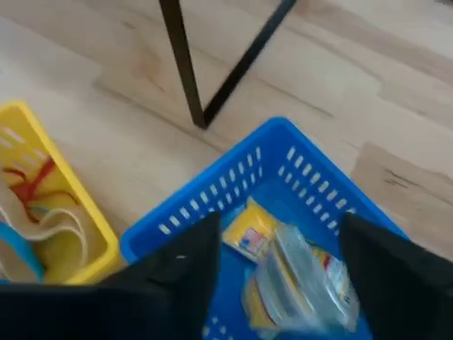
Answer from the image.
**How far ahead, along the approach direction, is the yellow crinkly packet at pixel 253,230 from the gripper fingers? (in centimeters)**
approximately 6.7 cm

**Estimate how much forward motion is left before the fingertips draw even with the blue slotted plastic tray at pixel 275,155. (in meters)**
approximately 0.089 m

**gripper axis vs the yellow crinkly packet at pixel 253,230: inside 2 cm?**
no

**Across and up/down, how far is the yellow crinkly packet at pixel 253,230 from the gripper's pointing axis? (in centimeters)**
left 1.0 cm; down 4.5 cm

